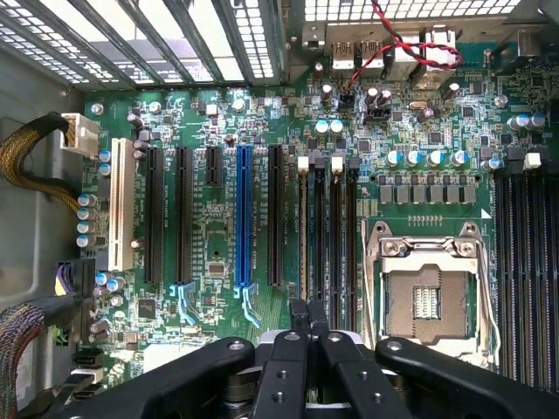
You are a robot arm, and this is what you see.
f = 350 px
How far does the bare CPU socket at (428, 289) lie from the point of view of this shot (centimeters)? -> 21.6 cm.
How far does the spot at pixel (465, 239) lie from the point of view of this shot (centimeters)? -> 21.2 cm.
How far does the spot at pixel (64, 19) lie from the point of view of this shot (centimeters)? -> 15.8 cm.
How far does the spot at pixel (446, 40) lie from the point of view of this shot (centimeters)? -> 19.4 cm.
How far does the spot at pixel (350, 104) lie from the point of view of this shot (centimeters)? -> 21.7 cm.
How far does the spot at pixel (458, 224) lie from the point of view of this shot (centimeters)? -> 21.8 cm.
